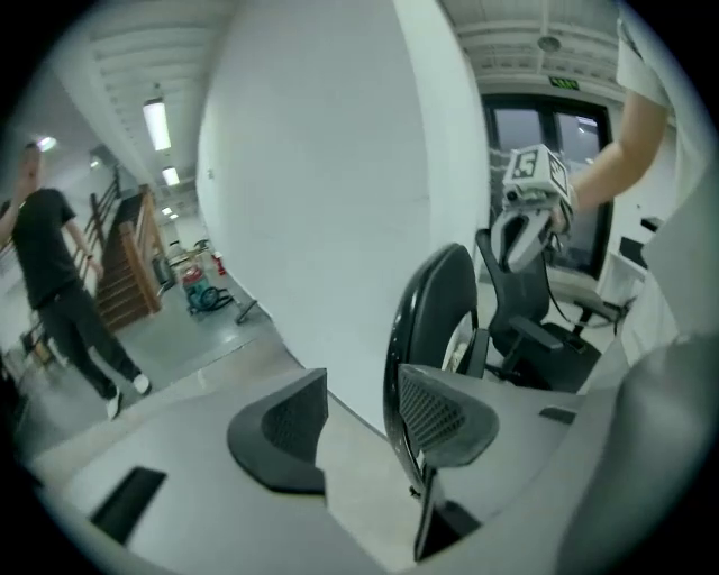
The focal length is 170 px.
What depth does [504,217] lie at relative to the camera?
0.23m

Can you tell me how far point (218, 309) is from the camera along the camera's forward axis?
4.384 feet

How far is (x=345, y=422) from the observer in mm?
726

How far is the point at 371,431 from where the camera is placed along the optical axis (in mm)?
679

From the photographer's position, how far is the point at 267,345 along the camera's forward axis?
3.457ft

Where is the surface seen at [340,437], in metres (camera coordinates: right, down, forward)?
(-0.111, 0.756, 0.657)

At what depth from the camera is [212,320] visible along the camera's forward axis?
1175 mm

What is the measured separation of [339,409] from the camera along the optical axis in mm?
797

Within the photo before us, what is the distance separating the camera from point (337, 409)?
798 mm

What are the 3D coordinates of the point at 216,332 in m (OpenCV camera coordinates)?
(-1.122, 0.381, 1.027)

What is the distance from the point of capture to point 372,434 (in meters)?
0.67
